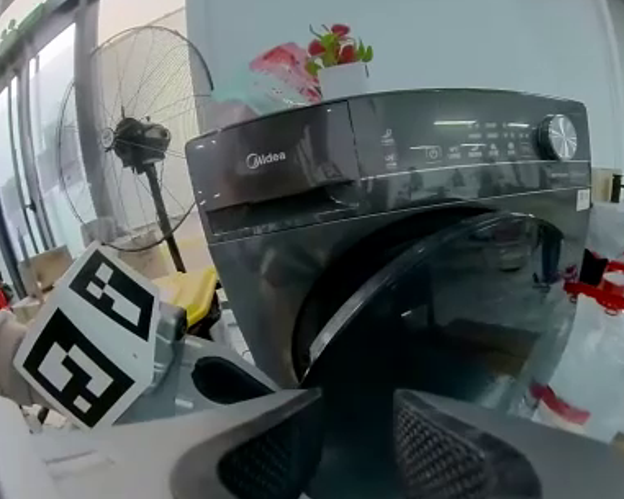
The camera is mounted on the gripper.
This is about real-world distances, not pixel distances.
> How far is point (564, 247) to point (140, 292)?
Around 52.4 centimetres
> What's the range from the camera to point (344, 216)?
Around 28.7 centimetres
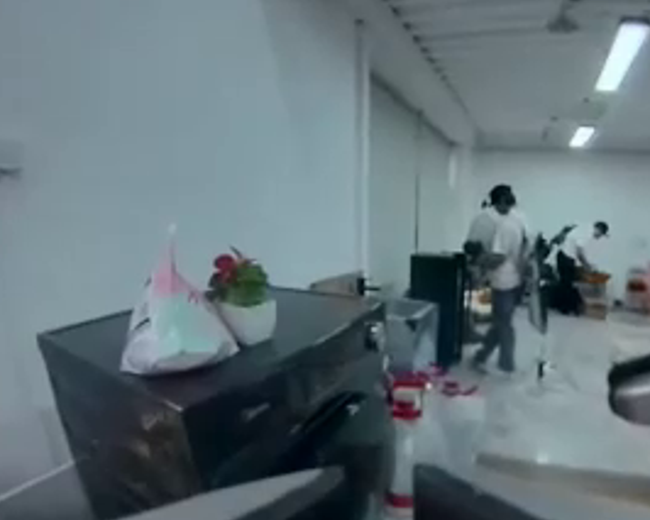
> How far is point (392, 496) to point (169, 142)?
Around 129.7 centimetres
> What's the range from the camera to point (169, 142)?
Around 117.9 centimetres
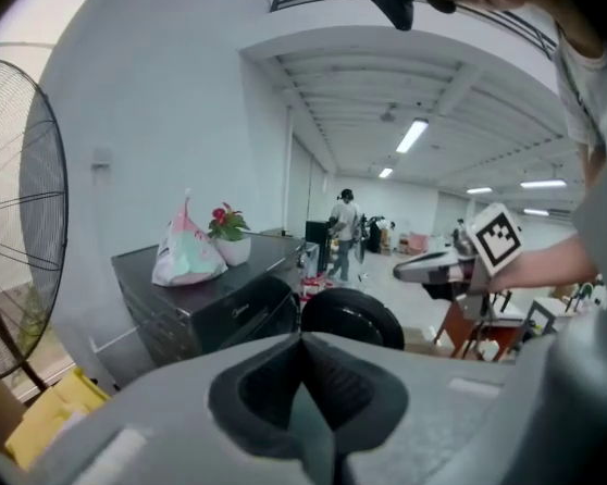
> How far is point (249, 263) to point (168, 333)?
Around 25.6 centimetres
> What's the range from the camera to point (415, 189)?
Around 462.4 centimetres
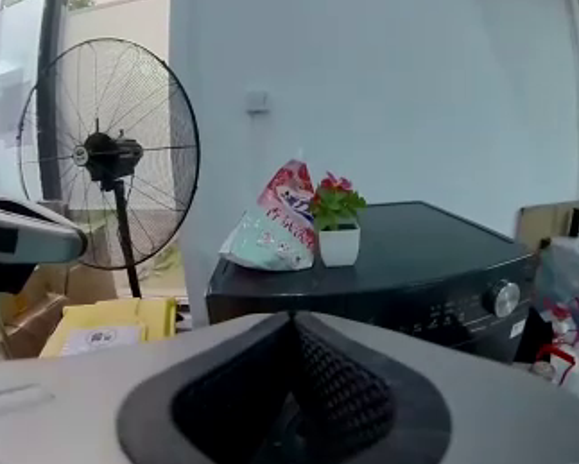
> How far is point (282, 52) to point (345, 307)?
Around 98.1 centimetres
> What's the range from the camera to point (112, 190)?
Around 86.7 centimetres
